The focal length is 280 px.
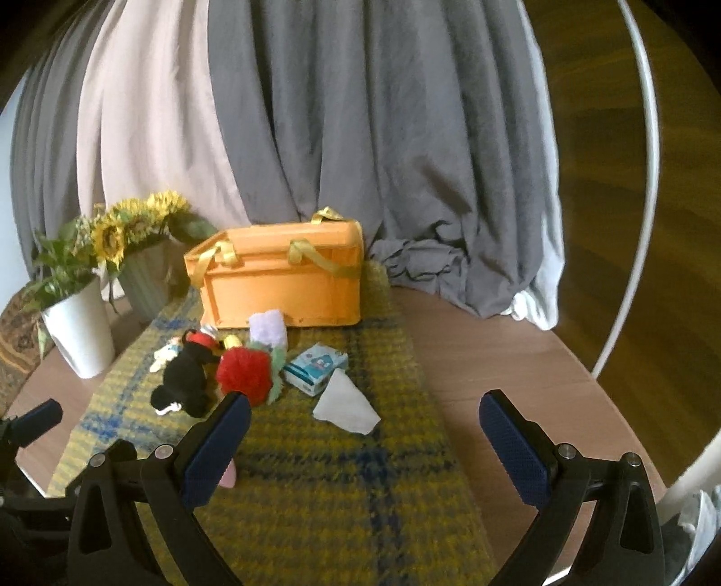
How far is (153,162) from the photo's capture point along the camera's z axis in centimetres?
45.0

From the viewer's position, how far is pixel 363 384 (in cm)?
34.3

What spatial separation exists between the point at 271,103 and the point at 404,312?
519mm

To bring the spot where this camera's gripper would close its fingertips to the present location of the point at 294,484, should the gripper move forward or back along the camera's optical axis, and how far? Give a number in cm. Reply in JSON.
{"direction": "forward", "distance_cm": 8.7}

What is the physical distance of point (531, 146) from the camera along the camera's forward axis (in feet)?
1.131

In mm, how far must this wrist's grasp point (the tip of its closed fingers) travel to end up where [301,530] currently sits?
166

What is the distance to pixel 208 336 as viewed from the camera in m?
0.333

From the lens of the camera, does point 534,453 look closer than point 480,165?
Yes

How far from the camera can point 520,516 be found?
17.5 centimetres

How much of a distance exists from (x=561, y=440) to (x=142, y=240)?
729 millimetres

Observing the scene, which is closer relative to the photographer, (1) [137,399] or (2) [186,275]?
(1) [137,399]

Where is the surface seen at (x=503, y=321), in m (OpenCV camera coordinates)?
(0.268, 0.023, 0.488)

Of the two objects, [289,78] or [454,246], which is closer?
[289,78]

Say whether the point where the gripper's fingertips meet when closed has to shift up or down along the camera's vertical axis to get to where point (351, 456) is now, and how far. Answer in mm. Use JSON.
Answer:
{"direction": "down", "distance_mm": 110}

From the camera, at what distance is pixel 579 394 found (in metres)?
0.309

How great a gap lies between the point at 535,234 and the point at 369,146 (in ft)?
1.156

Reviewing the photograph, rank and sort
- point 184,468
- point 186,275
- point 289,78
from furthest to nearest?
point 186,275, point 289,78, point 184,468

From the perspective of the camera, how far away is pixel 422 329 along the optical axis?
470mm

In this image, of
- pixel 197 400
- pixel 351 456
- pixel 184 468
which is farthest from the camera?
pixel 197 400

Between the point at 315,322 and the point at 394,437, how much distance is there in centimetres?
24.2

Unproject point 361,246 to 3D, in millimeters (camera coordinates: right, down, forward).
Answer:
(-4, -97, 423)

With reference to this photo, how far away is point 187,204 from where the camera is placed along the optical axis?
0.489 meters

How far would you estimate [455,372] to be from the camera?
1.214 feet

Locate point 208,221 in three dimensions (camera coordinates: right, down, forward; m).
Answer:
(-0.363, -0.206, 0.551)

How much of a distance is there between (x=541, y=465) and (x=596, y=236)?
449 mm

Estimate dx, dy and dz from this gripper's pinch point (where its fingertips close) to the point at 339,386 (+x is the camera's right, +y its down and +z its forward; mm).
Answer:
(-29, 51, 179)

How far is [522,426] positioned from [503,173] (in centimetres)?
42.8
